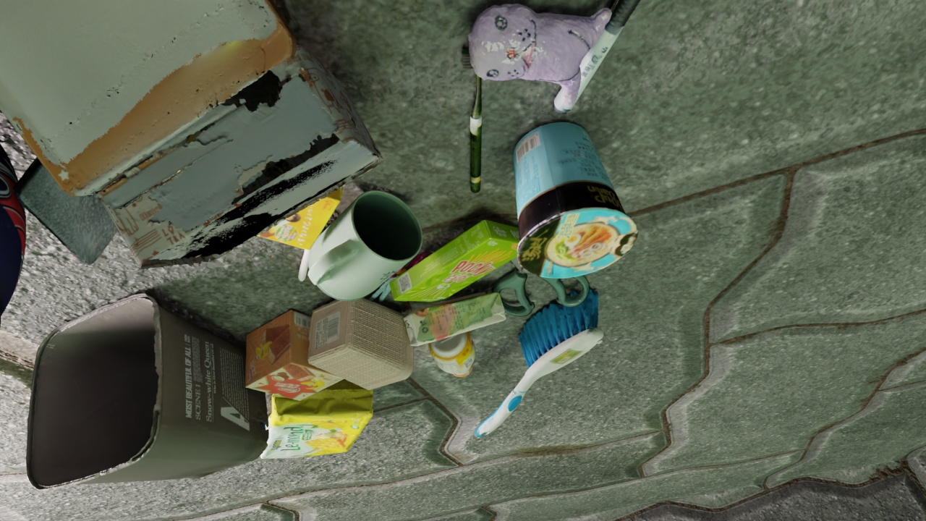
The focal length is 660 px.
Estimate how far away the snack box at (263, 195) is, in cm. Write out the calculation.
Edge pixels: (204, 256), (335, 135)
Real size across the view ≈ 16.7 cm
Size in pixels = √((335 - 204)² + (256 - 135)²) = 178 px
Depth = focal length · real size / size in pixels = 660 · 16.7 / 178 = 61.9 cm
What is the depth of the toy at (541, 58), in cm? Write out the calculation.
Edge pixels: (468, 35), (601, 35)
Real size across the view ≈ 10.5 cm
Size in pixels = 601 - 468 = 133 px
Depth = focal length · real size / size in pixels = 660 · 10.5 / 133 = 52.1 cm
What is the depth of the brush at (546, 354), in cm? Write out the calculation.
Edge pixels: (474, 434), (600, 329)
Real size across the view ≈ 24.7 cm
Size in pixels = √((600 - 474)² + (434 - 329)²) = 164 px
Depth = focal length · real size / size in pixels = 660 · 24.7 / 164 = 99.4 cm
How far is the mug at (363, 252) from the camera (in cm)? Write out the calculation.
Edge pixels: (321, 290), (407, 205)
Real size across the view ≈ 12.4 cm
Size in pixels = √((407 - 321)² + (290 - 205)²) = 121 px
Depth = focal length · real size / size in pixels = 660 · 12.4 / 121 = 67.6 cm
